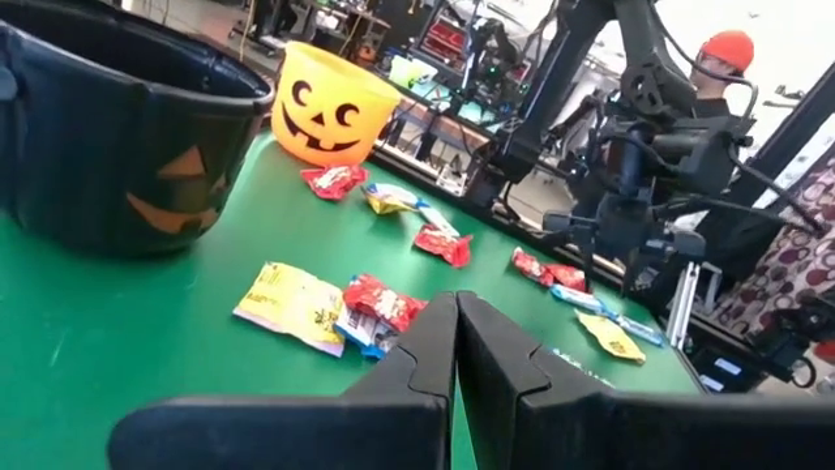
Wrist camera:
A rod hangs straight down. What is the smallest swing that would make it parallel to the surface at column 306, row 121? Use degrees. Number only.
7
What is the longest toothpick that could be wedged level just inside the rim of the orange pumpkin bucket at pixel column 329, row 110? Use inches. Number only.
6.0
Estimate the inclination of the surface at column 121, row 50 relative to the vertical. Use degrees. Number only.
9
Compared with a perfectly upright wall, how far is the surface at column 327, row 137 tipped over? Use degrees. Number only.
7
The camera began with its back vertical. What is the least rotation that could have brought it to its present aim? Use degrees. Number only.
23
